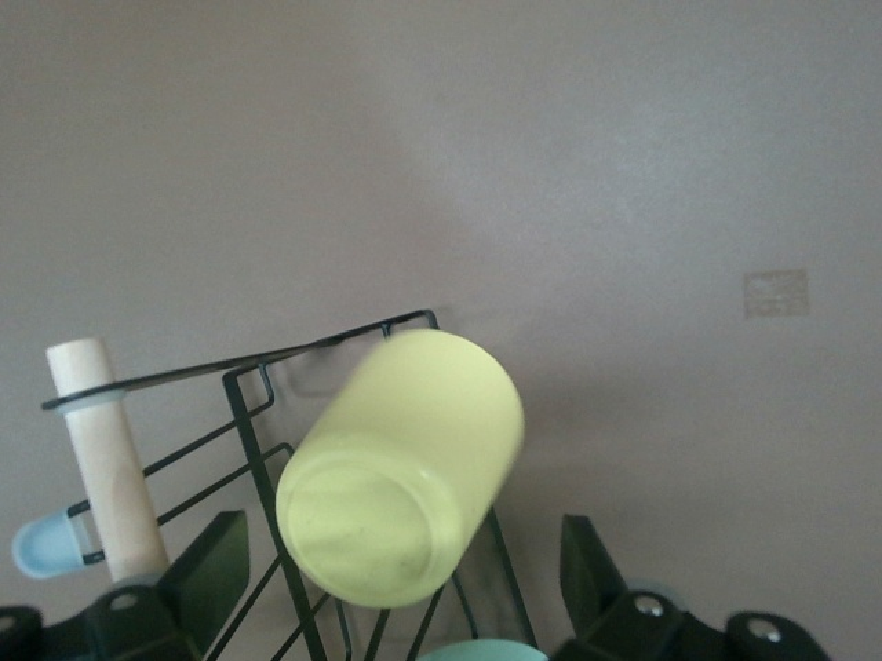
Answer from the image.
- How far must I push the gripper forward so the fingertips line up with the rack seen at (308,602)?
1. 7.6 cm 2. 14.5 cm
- 2
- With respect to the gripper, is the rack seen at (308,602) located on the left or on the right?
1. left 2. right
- 1
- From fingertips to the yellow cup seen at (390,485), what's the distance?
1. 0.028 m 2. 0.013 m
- 1
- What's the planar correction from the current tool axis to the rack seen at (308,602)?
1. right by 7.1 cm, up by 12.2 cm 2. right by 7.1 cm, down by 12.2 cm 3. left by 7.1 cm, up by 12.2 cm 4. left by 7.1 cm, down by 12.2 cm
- 4
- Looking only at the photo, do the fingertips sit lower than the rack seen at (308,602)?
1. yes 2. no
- 2
